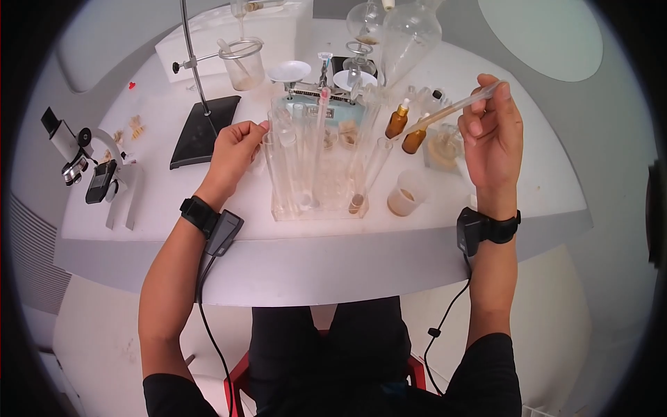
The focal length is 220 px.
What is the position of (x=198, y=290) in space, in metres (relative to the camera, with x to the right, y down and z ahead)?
(-0.213, 0.116, 0.266)

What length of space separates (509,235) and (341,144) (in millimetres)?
320

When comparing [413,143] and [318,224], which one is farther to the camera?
[413,143]

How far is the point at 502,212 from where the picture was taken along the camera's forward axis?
0.213 metres

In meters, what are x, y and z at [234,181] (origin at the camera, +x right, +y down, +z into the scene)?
(-0.153, -0.050, 0.291)

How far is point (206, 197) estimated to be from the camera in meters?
0.260

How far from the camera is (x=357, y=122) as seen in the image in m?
0.404

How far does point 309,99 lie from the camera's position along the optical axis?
0.382m

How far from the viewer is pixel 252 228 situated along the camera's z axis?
31.5cm

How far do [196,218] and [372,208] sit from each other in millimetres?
270

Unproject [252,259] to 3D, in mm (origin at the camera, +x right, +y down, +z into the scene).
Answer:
(-127, 67, 301)

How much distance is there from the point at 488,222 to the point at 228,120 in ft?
1.693

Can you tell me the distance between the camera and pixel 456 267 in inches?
13.39

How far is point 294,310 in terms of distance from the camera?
1.821ft

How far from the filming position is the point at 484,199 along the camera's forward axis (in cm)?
22.9

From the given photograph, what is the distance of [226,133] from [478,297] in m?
0.504

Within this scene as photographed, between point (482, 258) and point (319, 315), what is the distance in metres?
0.478

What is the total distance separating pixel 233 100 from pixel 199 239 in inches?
13.15

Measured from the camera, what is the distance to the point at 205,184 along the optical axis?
0.864 ft
